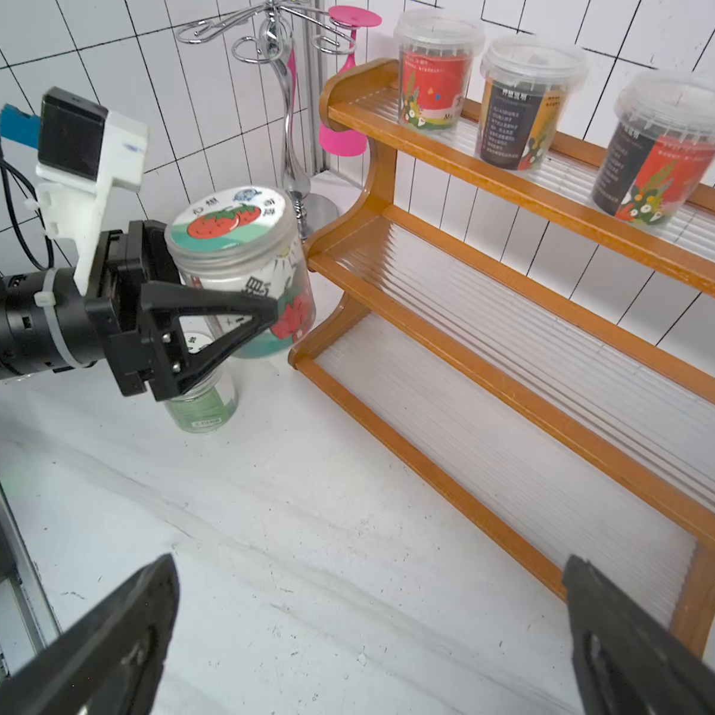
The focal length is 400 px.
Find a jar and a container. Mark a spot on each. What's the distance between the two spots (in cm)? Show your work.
Jar: at (441, 40), depth: about 28.7 cm
Container: at (235, 236), depth: about 26.5 cm
Gap across the image: about 19.7 cm
Depth gap = 28.7 - 26.5 = 2.2 cm
Total distance = sqrt(gap across the image^2 + depth gap^2) = sqrt(19.7^2 + 2.2^2) = 19.8 cm
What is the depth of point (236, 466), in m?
0.467
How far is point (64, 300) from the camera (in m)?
0.239
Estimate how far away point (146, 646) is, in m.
0.084
